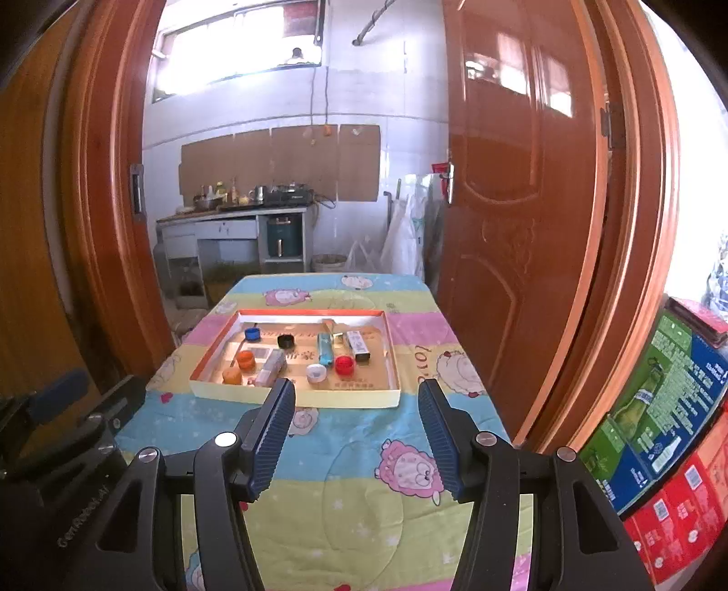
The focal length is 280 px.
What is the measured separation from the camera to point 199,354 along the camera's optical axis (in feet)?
1.457

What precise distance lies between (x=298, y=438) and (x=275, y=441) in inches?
9.80

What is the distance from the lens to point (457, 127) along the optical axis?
36.12 inches

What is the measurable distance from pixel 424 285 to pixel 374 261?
3.242ft

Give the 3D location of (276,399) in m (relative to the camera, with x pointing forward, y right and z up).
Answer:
(0.101, -0.032, -0.034)

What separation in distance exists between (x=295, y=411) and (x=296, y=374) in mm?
74

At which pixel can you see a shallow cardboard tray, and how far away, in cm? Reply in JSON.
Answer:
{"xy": [341, 397], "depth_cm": 34.9}

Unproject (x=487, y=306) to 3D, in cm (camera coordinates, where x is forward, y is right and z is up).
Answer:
(85.3, 42.3, 1.5)

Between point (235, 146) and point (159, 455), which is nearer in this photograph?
point (159, 455)

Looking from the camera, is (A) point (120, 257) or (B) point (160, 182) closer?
(A) point (120, 257)

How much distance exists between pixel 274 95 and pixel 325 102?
1.466ft

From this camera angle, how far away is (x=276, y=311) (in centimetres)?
54.4

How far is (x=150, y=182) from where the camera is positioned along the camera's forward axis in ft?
6.475

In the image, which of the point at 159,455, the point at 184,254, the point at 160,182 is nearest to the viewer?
the point at 159,455

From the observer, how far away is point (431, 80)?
1.730 metres

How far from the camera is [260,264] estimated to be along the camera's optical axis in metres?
1.902

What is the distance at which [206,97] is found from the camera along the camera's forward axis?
66.35 inches

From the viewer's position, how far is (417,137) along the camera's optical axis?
1970 mm
